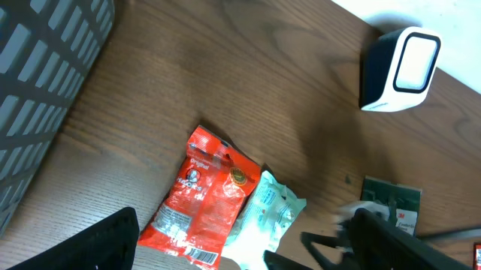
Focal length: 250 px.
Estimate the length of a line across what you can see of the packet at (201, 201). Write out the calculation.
True size: about 9.0 cm
Opposite edges: (173, 187), (235, 218)
Apparent size = sqrt((235 - 173)^2 + (218 - 187)^2) = 69 px
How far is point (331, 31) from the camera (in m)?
0.407
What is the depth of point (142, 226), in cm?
31.3
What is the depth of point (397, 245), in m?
0.068
